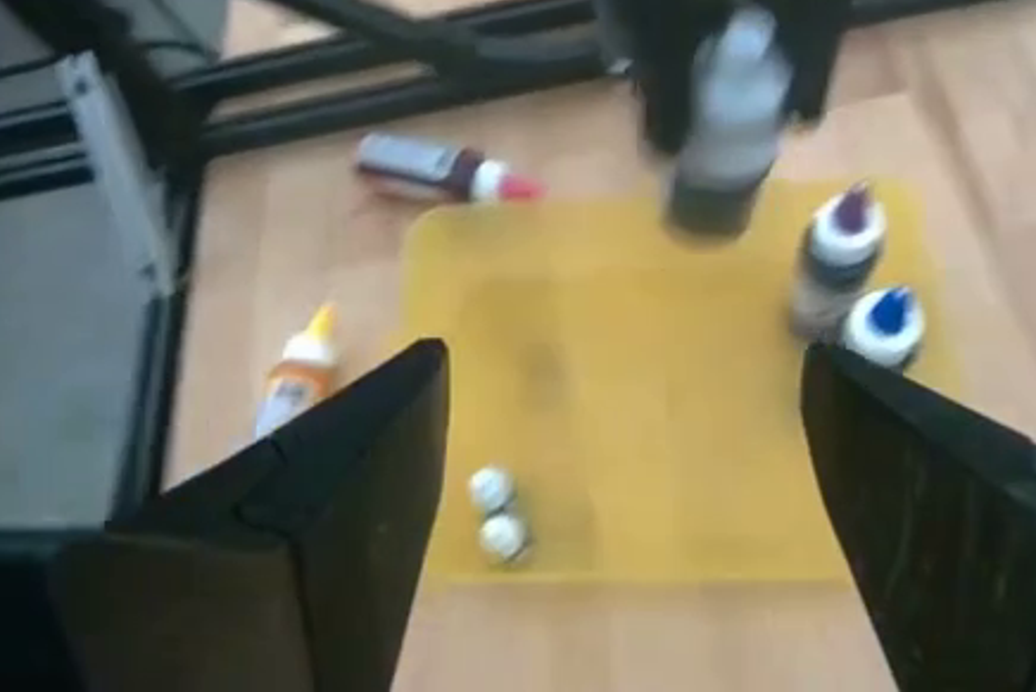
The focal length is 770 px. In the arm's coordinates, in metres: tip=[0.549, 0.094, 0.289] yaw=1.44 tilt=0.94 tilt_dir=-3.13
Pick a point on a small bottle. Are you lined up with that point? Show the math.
Small bottle: pixel (409, 167)
Going straight down, the gripper lands at: (699, 641)
Gap right in the image ≈ -0.149 m
Gap up in the image ≈ 0.257 m
Image right, in the arm's axes = (cos(yaw), sin(yaw)) = (cos(1.44), sin(1.44)) = (0.130, 0.991)
Image up, in the arm's axes = (-sin(yaw), cos(yaw)) = (-0.991, 0.130)
Move = gap right × image right + gap up × image up = -0.149 × (0.130, 0.991) + 0.257 × (-0.991, 0.130) = (-0.274, -0.114) m
Target = tip + move = (0.549, 0.094) + (-0.274, -0.114) = (0.275, -0.020) m
Length of the move = √((-0.274)² + (-0.114)²) = 0.297 m
Lined up (within 0.02 m)? 0.297 ≥ 0.02, so no
